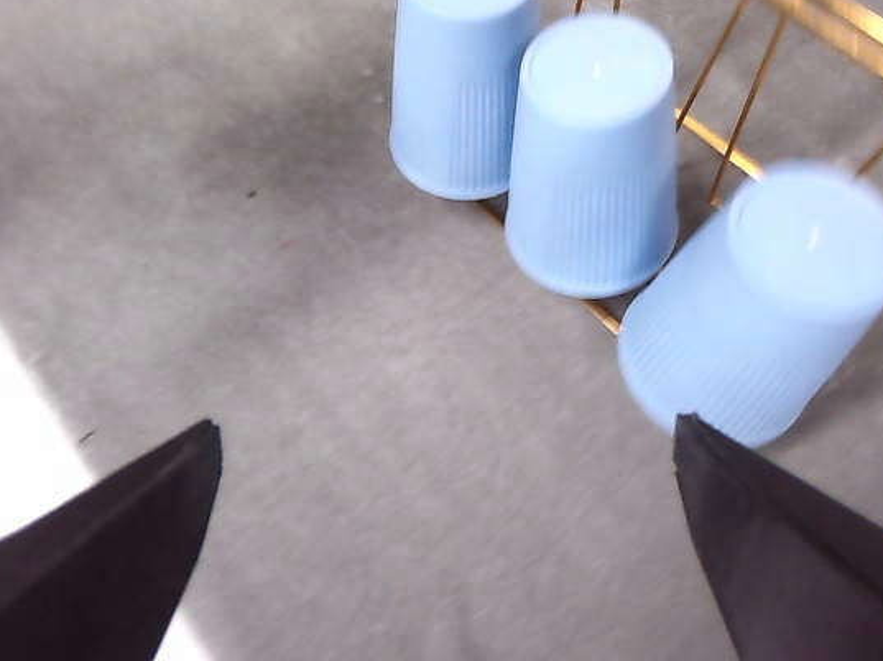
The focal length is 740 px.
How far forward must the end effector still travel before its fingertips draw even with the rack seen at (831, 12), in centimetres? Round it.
18
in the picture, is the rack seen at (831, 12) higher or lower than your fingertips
higher
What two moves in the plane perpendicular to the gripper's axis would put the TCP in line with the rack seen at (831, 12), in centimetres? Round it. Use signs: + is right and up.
(14, 6)
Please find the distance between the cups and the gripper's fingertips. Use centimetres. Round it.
21
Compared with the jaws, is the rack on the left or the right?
right
